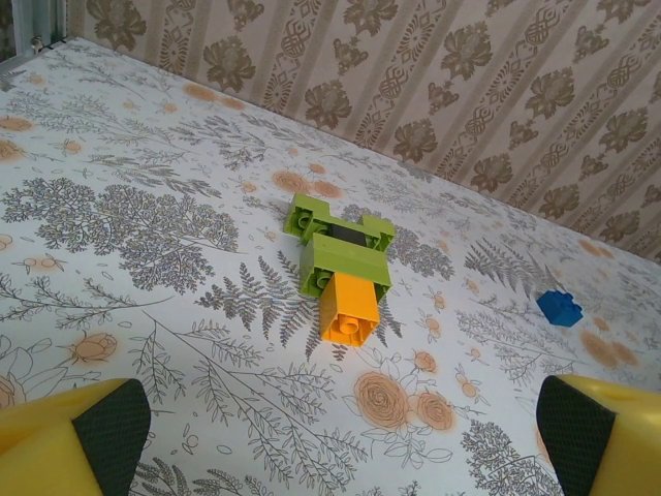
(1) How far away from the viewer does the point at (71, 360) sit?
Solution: about 207 millimetres
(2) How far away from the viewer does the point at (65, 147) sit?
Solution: about 321 millimetres
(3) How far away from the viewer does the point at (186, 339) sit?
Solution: about 242 millimetres
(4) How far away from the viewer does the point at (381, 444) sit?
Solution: about 242 millimetres
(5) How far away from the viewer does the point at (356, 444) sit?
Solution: about 236 millimetres
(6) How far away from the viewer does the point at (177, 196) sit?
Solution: about 332 millimetres
